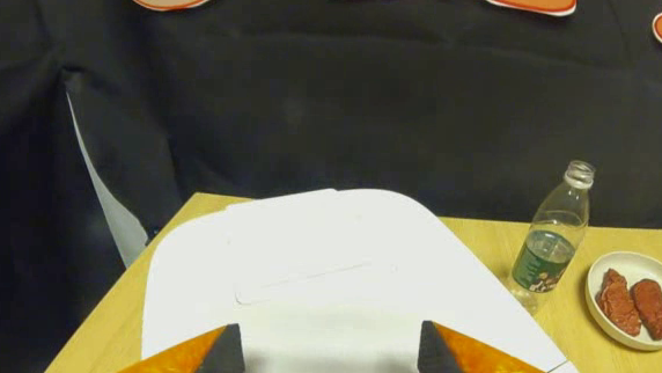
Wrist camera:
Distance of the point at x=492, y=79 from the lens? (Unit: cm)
Roughly 47.9 cm.
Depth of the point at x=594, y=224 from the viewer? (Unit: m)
It's roughly 0.574 m from the lens.
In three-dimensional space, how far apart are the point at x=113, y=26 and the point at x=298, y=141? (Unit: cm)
Roughly 50.3 cm in a straight line.
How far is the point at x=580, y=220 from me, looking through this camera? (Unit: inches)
It's 12.5 in away.
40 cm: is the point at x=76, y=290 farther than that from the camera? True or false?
true
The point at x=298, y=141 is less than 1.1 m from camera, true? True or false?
true
